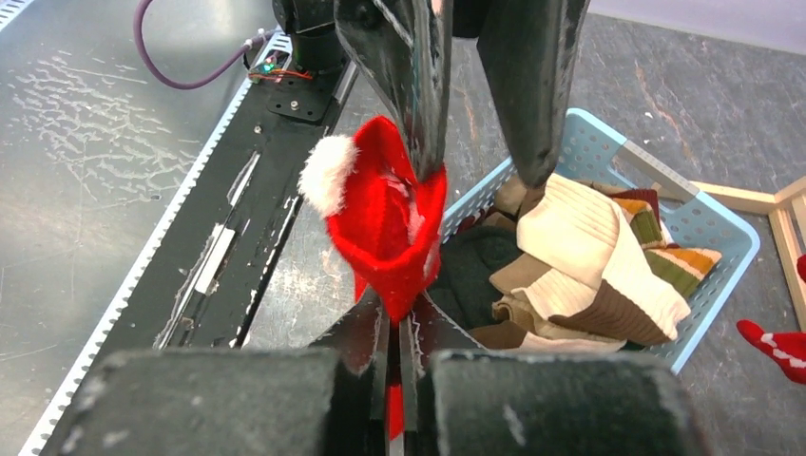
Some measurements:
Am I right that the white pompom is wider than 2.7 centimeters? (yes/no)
No
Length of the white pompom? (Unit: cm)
Around 2.2 centimeters
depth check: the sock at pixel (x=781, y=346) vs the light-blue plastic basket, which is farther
The light-blue plastic basket
